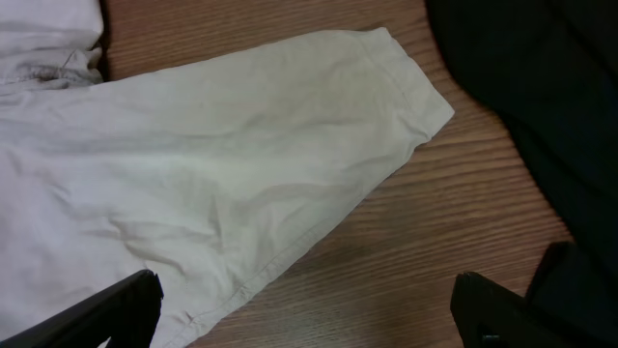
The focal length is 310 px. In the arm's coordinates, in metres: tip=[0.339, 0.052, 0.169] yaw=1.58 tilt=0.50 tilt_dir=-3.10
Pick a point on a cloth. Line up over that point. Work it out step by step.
Cloth: at (185, 170)
Spot straight below the gripper: (310, 228)
Error right in the image ~ -0.112 m
Error up in the image ~ 0.050 m
Image right, in the arm's axes = (cos(yaw), sin(yaw)) = (cos(1.58), sin(1.58)) = (-0.009, 1.000)
Image up, in the arm's axes = (-sin(yaw), cos(yaw)) = (-1.000, -0.009)
Move = error right * image right + error up * image up = -0.112 * (-0.009, 1.000) + 0.050 * (-1.000, -0.009) = (-0.049, -0.112) m
Target = tip + move = (0.339, 0.052) + (-0.049, -0.112) = (0.290, -0.060) m
Distance to move = sqrt((-0.049)**2 + (-0.112)**2) = 0.122 m
Lined up already (within 0.02 m)? 0.122 >= 0.02, so no
